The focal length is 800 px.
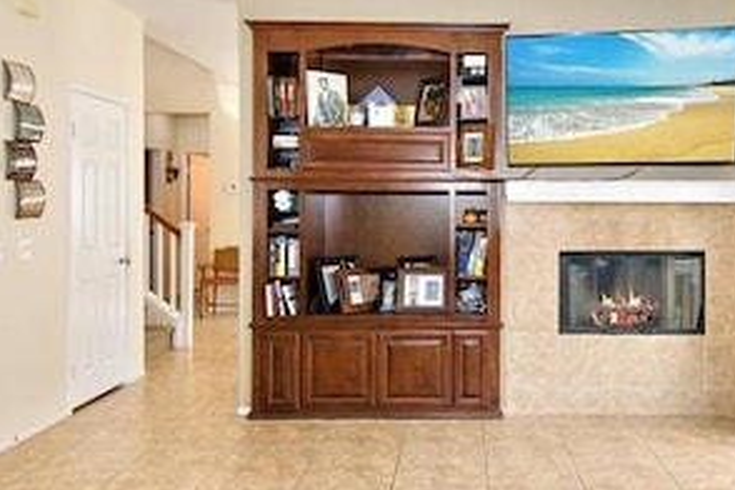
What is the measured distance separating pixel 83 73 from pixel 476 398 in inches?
136

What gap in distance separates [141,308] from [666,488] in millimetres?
4486

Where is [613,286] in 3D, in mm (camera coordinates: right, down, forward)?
(1657, 277, 5221)

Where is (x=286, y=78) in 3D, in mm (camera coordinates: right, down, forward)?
(-511, -1100, 5414)

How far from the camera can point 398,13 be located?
531cm

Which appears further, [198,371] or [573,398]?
[198,371]

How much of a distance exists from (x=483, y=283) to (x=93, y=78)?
3076 millimetres

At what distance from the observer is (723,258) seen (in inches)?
198

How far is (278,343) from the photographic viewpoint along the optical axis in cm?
535

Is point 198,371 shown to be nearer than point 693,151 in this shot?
No

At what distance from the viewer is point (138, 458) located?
465 centimetres

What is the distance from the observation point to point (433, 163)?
5.17 meters

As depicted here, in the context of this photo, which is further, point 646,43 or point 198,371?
point 198,371

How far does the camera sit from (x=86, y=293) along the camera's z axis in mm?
5923

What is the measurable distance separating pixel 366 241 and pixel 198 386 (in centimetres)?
187

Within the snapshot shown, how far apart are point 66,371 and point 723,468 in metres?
4.11

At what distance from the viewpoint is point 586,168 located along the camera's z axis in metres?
5.24

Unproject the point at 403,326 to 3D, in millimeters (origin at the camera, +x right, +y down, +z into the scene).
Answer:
(255, 525, 5234)

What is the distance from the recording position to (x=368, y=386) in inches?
208

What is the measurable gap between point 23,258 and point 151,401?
1.49m

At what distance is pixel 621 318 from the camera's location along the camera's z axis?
5.21m
